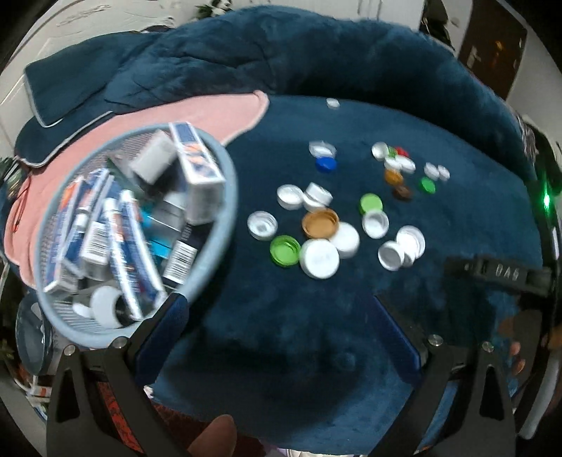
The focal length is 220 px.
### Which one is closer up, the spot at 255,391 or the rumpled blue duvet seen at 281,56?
the spot at 255,391

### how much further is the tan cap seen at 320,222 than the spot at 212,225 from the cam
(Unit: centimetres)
roughly 6.9 cm

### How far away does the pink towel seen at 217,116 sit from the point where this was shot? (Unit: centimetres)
roughly 38.1 cm

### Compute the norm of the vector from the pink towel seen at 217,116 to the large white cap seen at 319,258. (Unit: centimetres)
roughly 36.0 cm

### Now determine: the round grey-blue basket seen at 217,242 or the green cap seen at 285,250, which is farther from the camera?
the green cap

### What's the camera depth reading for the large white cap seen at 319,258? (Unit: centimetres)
roughly 20.4 cm

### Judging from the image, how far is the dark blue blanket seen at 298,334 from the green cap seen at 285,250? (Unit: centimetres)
roughly 8.3 cm

